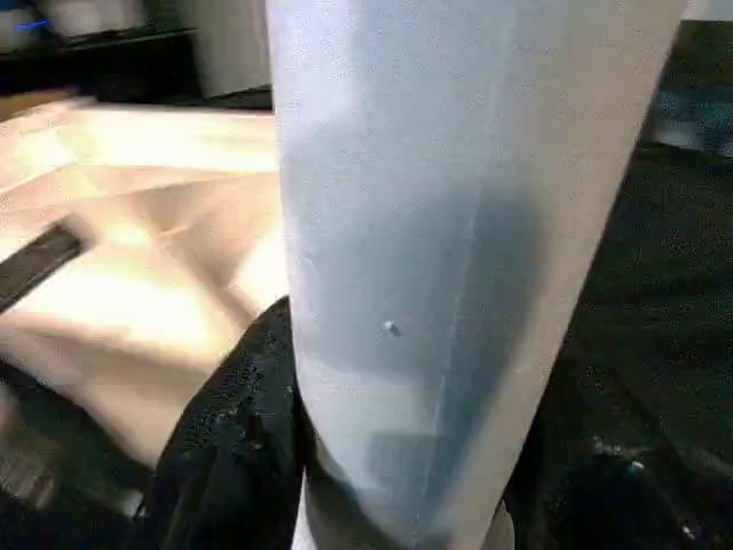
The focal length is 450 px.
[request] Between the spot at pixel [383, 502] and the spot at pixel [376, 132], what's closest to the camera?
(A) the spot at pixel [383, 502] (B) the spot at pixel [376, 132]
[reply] (B)
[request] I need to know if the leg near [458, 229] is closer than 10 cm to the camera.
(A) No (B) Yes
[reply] (B)
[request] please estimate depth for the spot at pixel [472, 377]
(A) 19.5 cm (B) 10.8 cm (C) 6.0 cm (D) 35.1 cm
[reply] (C)
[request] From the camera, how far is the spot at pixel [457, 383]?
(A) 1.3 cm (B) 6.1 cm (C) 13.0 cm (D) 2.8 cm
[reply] (B)
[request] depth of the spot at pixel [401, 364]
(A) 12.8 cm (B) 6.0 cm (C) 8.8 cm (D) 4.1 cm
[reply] (B)
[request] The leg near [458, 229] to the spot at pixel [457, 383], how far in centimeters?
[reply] 2.2 cm
